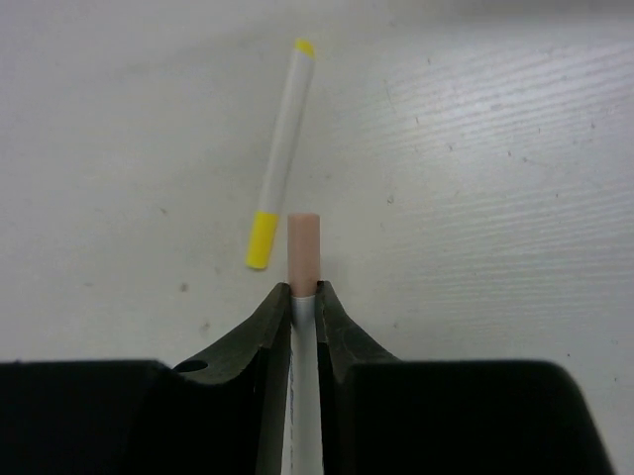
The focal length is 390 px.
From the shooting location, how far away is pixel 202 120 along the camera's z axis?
0.224 metres

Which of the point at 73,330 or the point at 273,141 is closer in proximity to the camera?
the point at 273,141

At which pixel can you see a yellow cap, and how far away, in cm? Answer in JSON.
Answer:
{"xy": [263, 239], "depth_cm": 21.3}

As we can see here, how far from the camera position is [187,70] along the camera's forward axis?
22.6 centimetres

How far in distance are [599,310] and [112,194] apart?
27.0cm

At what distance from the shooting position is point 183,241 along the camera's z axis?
0.748 ft

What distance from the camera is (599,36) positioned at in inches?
6.84

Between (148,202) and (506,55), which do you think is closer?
(506,55)

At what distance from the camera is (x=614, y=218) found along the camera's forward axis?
0.569 ft

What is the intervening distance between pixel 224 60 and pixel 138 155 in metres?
0.077

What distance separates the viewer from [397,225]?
0.197 meters

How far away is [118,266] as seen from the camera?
24.0 centimetres

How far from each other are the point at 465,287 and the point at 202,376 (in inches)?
6.08

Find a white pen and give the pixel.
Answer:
(305, 397)

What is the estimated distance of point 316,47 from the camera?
207mm

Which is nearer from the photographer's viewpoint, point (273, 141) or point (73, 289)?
point (273, 141)

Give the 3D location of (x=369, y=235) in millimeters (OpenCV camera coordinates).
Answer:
(26, -3, 201)

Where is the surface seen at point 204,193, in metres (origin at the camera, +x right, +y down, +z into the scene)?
(-0.065, -0.027, 0.224)

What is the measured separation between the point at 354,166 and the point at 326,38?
7.0cm
